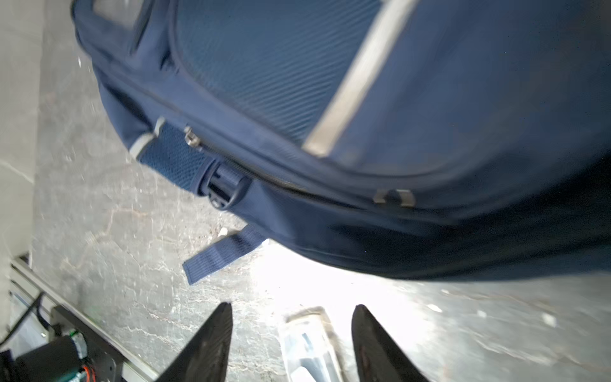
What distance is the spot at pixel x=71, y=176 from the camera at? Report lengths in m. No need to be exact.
It's about 0.36m away.

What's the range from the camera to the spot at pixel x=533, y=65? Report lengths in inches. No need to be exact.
Close to 3in.

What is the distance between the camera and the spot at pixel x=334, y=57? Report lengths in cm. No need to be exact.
Approximately 10cm.

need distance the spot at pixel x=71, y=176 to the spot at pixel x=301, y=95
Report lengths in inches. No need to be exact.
18in or so.

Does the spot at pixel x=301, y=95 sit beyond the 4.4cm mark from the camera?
yes

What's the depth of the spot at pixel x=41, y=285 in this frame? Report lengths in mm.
The depth is 413mm.

